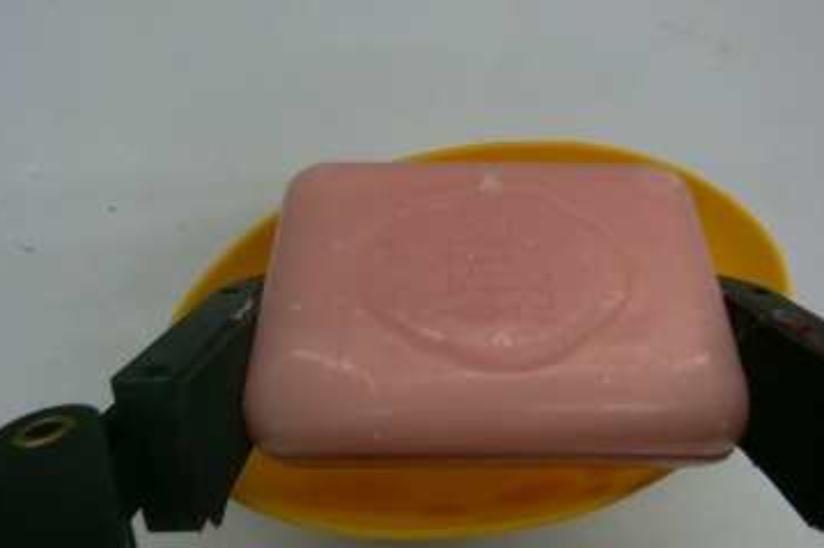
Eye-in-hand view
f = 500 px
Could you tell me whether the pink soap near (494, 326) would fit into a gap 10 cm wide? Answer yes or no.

yes

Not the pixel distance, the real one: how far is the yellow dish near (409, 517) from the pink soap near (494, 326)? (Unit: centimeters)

Just about 4.2 cm.

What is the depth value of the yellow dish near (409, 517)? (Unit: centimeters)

9.0 cm.

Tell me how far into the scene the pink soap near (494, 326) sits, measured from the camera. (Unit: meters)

Maybe 0.073 m.

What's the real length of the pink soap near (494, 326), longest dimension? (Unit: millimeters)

I'd guess 73 mm.

